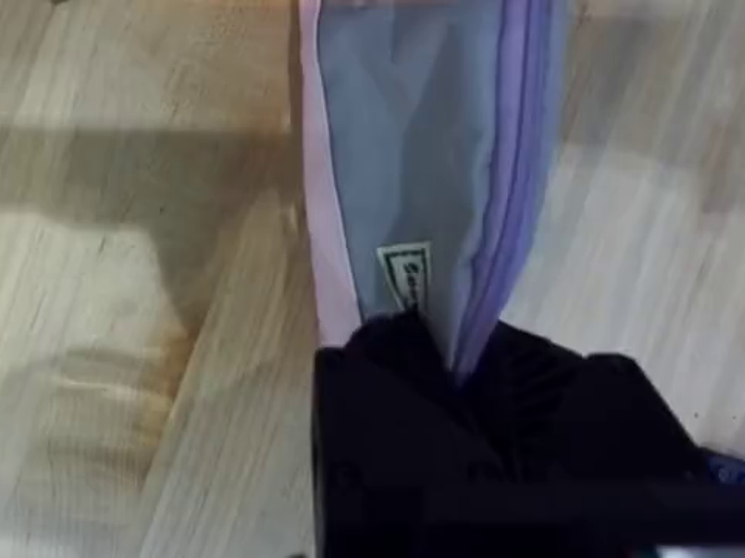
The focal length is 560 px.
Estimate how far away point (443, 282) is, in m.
0.172
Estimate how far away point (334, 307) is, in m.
0.208
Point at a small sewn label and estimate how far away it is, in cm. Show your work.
Pixel: (404, 258)
Endpoints: (403, 243), (407, 308)
Apparent size = sqrt((407 - 403)^2 + (308 - 243)^2) = 65 px
Physical size ≈ 2.2 cm
Depth = focal length * physical size / apparent size = 560 * 2.2 / 65 = 19.0 cm
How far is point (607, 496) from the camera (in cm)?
9.6
